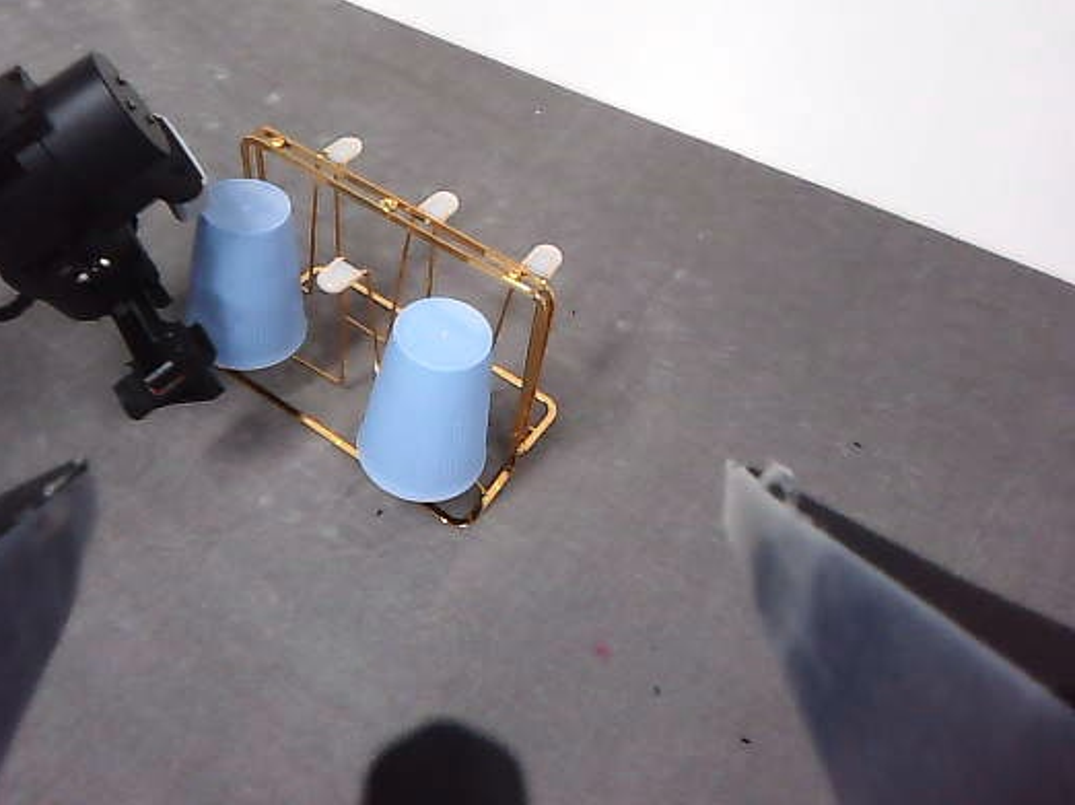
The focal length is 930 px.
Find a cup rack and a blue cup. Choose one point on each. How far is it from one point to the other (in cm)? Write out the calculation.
Cup rack: at (344, 278), depth ≈ 55.8 cm
Blue cup: at (423, 439), depth ≈ 52.7 cm
Offset in the image plane ≈ 10.4 cm
Depth offset = 55.8 - 52.7 = 3.1 cm
Straight-line distance = √(offset in the image plane² + depth offset²) = √(10.4² + 3.1²) = 10.9 cm
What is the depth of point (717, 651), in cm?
55.5
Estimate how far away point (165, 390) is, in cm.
52.3
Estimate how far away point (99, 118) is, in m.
0.437
